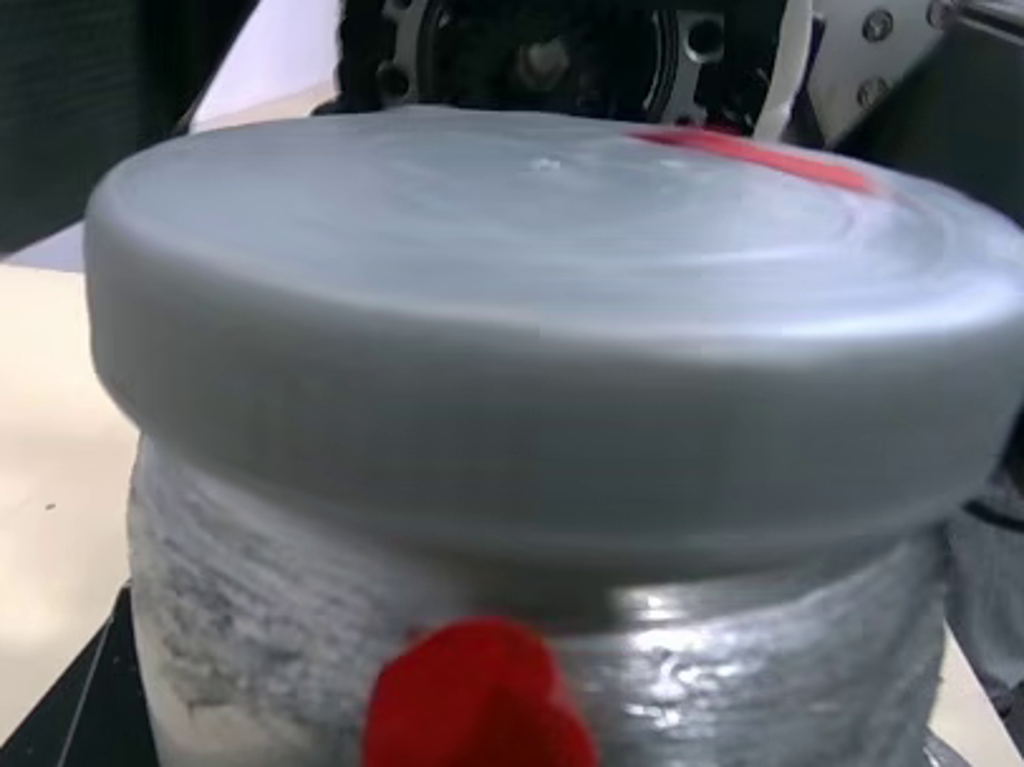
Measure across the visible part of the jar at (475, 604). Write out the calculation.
Actual span ≈ 5.0 cm
Opposite edges: (134, 604), (939, 604)
Span in pixels = 939 − 134 = 805 px
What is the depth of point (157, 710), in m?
0.062
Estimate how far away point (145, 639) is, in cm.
6.2
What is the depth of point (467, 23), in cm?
12.0
